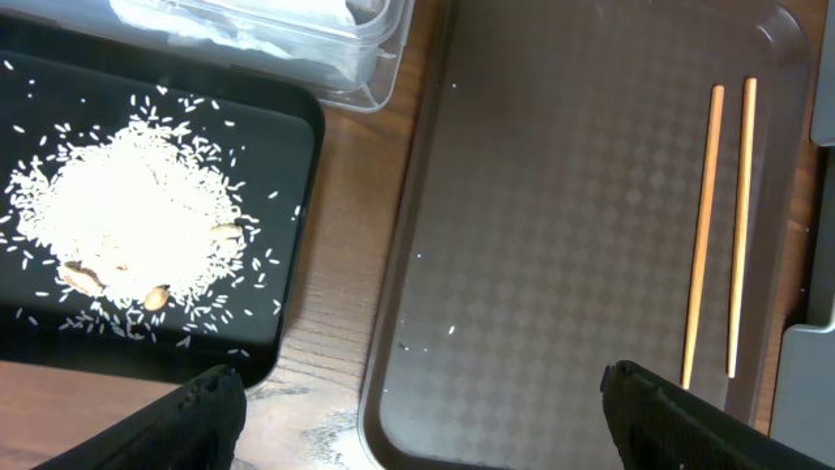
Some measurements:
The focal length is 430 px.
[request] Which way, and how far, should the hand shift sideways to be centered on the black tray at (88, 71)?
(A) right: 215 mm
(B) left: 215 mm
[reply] B
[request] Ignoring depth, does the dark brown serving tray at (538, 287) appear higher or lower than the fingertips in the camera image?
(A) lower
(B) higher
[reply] B
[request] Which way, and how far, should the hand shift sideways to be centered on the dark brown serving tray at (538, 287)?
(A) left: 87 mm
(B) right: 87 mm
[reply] B
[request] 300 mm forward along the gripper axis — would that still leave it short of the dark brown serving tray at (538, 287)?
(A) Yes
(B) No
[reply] B
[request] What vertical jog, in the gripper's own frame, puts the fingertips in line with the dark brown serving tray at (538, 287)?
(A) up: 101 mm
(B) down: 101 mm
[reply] B
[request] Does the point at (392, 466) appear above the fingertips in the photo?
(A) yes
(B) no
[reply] B
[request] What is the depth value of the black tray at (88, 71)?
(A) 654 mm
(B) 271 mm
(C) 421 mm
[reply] B
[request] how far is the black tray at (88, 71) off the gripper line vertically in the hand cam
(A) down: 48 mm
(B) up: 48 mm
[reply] B
